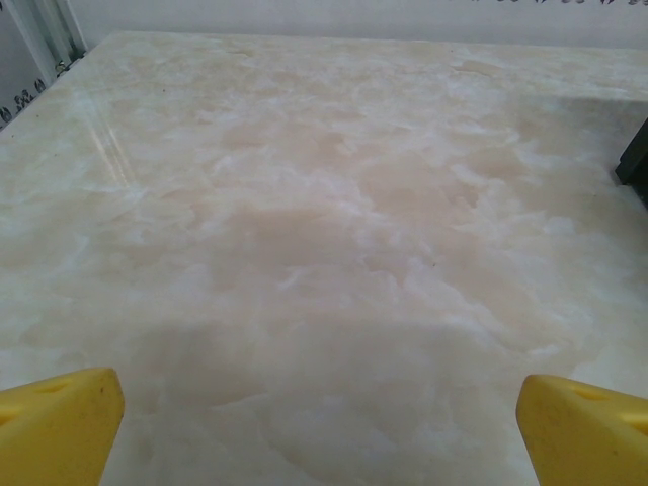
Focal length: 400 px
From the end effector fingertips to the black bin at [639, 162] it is 24.4 cm.
